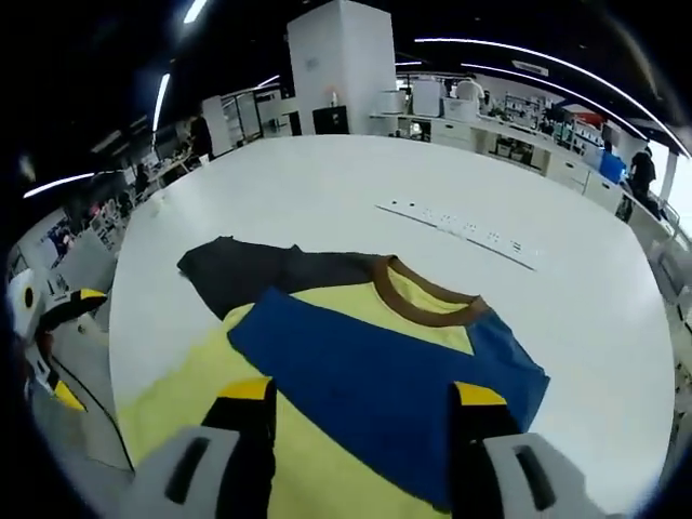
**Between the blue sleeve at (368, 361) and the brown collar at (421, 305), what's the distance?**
84 millimeters

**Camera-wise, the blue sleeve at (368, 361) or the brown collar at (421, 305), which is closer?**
The blue sleeve

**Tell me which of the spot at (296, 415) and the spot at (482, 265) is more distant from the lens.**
The spot at (482, 265)

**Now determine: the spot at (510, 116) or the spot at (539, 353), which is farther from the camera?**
The spot at (510, 116)

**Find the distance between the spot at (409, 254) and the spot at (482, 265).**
104 millimeters

